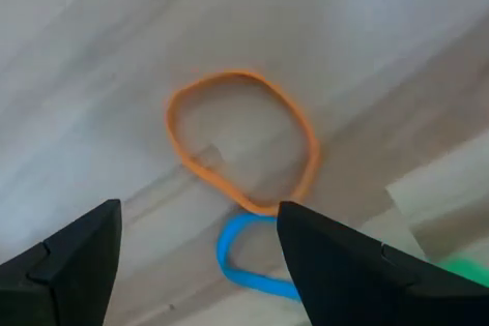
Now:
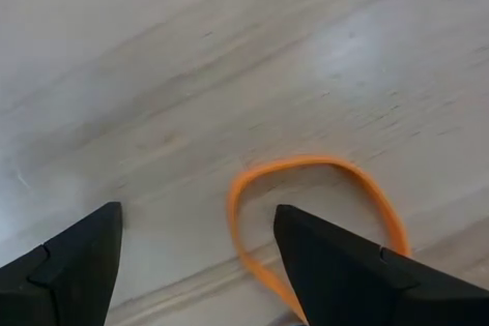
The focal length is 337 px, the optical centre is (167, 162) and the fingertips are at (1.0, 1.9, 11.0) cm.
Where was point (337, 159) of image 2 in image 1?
[242, 71]
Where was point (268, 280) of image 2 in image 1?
[214, 181]
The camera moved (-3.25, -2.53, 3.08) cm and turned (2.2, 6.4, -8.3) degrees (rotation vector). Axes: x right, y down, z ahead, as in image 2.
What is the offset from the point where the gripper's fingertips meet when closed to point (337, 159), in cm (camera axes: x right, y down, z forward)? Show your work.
In image 1: (242, 71)
Lens distortion: small
Without the rotation = (242, 71) rotated by (-2.2, -6.4, 8.3) degrees = (214, 95)
Parallax in x = 214 - 337 = -123 px
Pixels from centre = 214 - 167 = 47 px
Depth = (focal length * move right - pixels from centre * move ahead) / parallax = (337 * (-3.25) - 47 * 3.08) / (-123) = (-1095.25 - 144.76) / (-123) = -1240.01 / (-123) = 10.1 cm
Right of the camera = (x - centre x) * depth / focal length = (337 - 167) * 10.1 / 337 = 5.1 cm
Down from the camera = (y - centre y) * depth / focal length = (159 - 162) * 10.1 / 337 = -0.1 cm
From the fingertips = (right, down, depth) - fingertips = (5.1, -0.1, 10.1) - (1.0, 1.9, 11.0) = (4.1, -2.0, -0.9) cm
Between the fingers? no
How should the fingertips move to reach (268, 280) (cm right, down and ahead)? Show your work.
In image 1: (214, 181)
Lens distortion: small
Without the rotation = (214, 181) rotated by (-2.2, -6.4, 8.3) degrees = (172, 198)
Parallax in x = 172 - 268 = -96 px
Pixels from centre = 172 - 167 = 5 px
Depth = (focal length * move right - pixels from centre * move ahead) / parallax = (337 * (-3.25) - 5 * 3.08) / (-96) = (-1095.25 - 15.4) / (-96) = -1110.65 / (-96) = 11.6 cm
Right of the camera = (x - centre x) * depth / focal length = (268 - 167) * 11.6 / 337 = 3.5 cm
Down from the camera = (y - centre y) * depth / focal length = (280 - 162) * 11.6 / 337 = 4.1 cm
From the fingertips = (right, down, depth) - fingertips = (3.5, 4.1, 11.6) - (1.0, 1.9, 11.0) = (2.5, 2.2, 0.6) cm
Between the fingers? no
